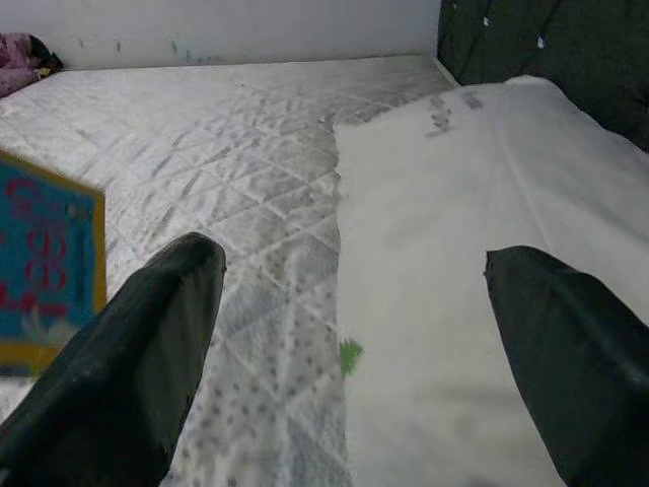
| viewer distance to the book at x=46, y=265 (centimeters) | 30.7 |
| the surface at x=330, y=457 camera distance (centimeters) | 33.9 |
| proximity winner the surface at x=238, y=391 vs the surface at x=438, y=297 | surface at x=438, y=297 |
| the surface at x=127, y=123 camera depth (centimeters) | 96.7 |
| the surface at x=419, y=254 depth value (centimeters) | 32.7 |
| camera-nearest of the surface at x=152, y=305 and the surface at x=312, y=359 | surface at x=152, y=305 |
